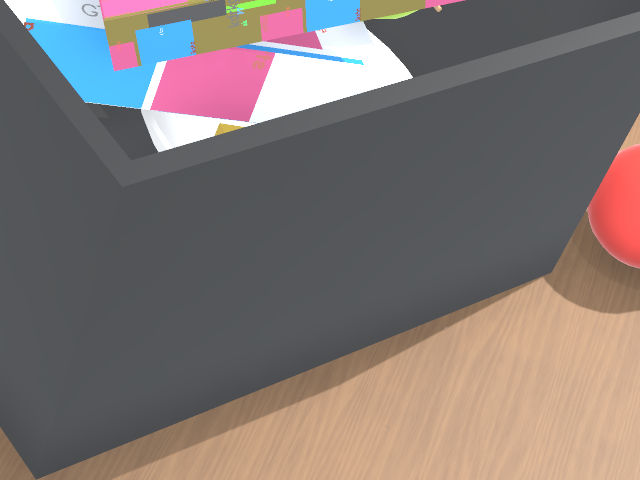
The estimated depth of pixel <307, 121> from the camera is 66.5 cm.
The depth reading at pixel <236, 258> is 69.9 cm.
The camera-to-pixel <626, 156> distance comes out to 90.2 cm.
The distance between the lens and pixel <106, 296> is 66.0 cm.
